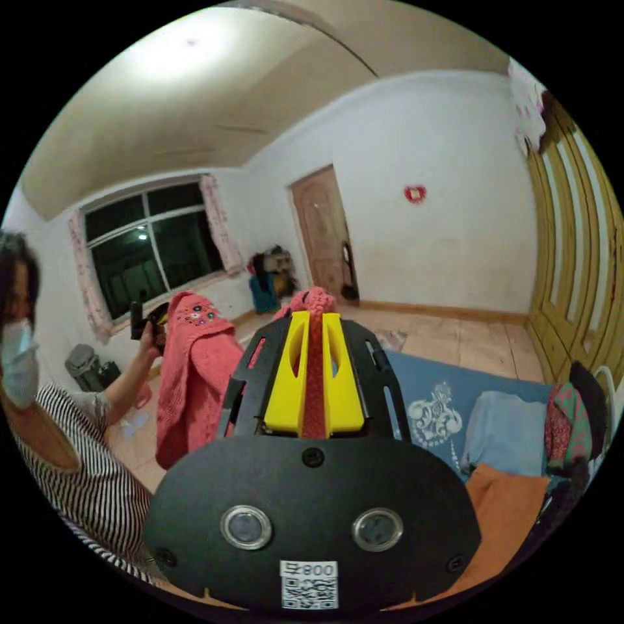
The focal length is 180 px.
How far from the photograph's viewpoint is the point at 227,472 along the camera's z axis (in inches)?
1.51

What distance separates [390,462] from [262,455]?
3.9 centimetres

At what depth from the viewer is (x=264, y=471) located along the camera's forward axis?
40mm

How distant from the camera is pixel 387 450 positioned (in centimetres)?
4.4

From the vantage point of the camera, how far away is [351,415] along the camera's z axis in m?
0.062

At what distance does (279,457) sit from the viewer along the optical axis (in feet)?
0.143

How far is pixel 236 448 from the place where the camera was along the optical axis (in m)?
0.045

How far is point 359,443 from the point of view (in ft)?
0.155

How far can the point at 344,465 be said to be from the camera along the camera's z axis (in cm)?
4.2

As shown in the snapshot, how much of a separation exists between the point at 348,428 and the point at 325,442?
1.4 cm

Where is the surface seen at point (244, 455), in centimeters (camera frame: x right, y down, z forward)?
(-2.0, 4.2, 4.3)

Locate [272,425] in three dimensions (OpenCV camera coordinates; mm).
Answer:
(-14, 40, 59)

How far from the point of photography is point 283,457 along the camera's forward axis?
1.72 inches

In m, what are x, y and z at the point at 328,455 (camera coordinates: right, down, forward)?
(0.006, 0.041, 0.045)
